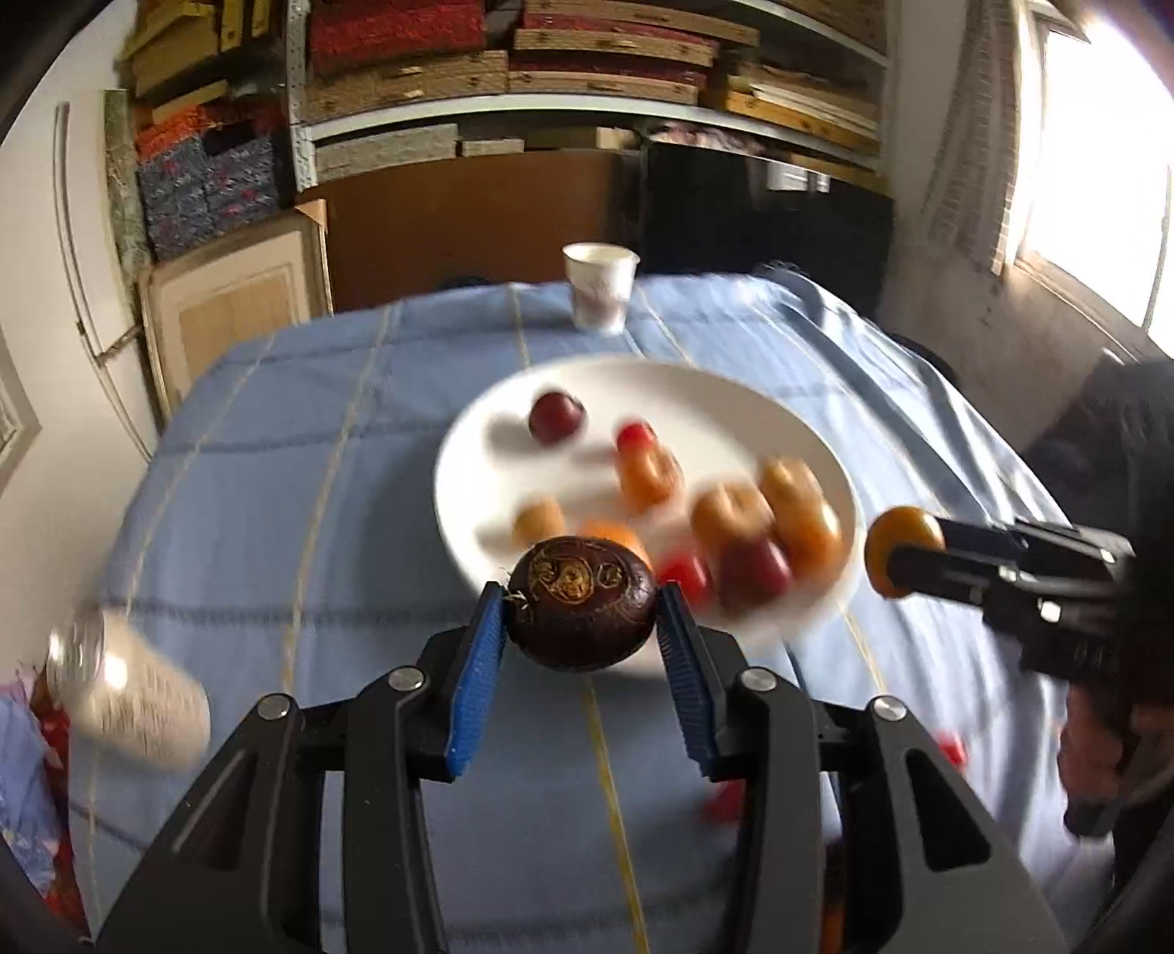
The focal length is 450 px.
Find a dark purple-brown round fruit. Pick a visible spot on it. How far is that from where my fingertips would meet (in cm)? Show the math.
Where the fingertips would meet: pixel (579, 601), depth ~ 13.1 cm
Dark purple-brown round fruit: pixel (582, 601), depth ~ 11.7 cm
Ahead = object depth - fingertip depth = 11.7 - 13.1 = -1.4 cm
Right of the fingertips ~ 0.1 cm
Down from the fingertips ~ -0.4 cm
Straight-line distance = sqrt(ahead**2 + right**2 + down**2) = sqrt((-1.4)**2 + 0.1**2 + (-0.4)**2) = 1.5 cm
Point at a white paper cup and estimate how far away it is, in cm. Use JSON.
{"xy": [600, 287], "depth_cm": 41.8}
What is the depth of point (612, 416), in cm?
33.9
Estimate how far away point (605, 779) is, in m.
0.17
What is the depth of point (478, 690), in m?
0.09
